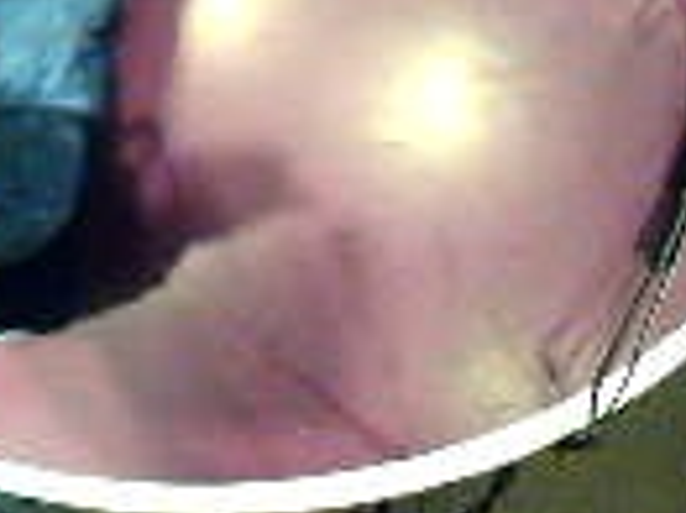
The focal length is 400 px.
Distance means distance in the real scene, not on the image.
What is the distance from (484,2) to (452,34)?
0.031 meters

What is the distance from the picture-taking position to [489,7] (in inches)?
8.75

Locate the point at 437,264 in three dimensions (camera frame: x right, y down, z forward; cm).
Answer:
(5.5, 0.6, 25.0)

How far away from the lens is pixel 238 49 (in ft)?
0.731

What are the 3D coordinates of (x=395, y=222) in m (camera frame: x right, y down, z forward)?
(0.030, -0.019, 0.244)

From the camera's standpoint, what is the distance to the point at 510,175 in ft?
0.791

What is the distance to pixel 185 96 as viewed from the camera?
22.7 cm

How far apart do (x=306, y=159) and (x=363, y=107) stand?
0.046m

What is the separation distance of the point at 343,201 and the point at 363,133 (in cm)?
4.1

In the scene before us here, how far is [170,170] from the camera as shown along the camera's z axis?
0.776ft

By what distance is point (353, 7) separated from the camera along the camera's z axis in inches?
8.67

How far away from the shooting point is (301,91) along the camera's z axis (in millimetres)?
229

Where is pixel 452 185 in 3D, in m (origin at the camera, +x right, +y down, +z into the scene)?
(0.064, -0.038, 0.241)

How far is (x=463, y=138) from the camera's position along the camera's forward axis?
23.6cm

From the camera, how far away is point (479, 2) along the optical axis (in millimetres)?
222
